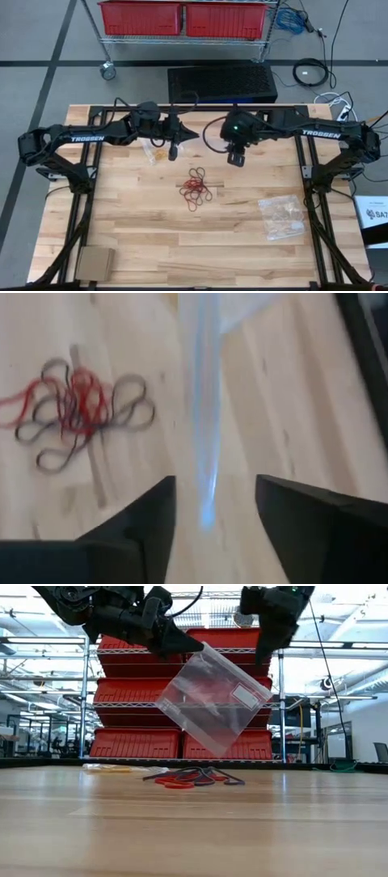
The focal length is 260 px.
1. Which is closest to the camera between the spot at pixel (294,379) and the spot at pixel (85,479)? Use a full sentence.
Looking at the spot at pixel (294,379) and the spot at pixel (85,479), what sits nearer the lens is the spot at pixel (85,479).
2. depth of the spot at pixel (322,519)
Use a full sentence.
Along the camera's viewing axis, the spot at pixel (322,519) is 6.7 cm out.
3. Looking at this photo, what's the depth of the spot at pixel (332,477)? Use a full sentence.
In camera coordinates, the spot at pixel (332,477) has a depth of 32.0 cm.
